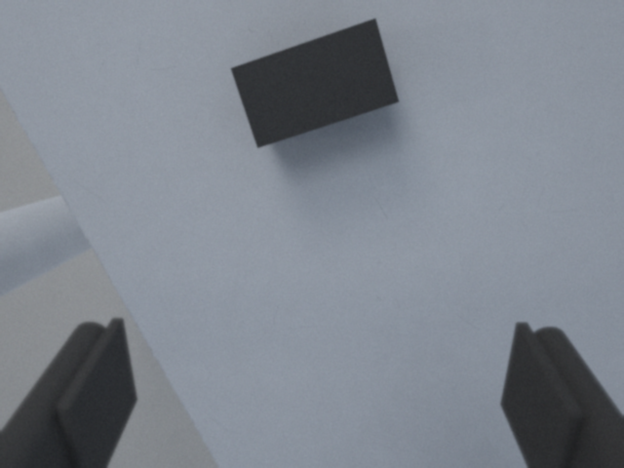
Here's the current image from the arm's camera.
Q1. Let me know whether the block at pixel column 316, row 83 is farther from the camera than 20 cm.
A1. Yes

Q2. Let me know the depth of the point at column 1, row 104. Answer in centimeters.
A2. 116.3 cm

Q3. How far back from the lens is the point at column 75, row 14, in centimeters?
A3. 34.3 cm

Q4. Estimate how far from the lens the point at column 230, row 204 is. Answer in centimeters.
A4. 36.5 cm

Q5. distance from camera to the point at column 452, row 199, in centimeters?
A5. 35.7 cm

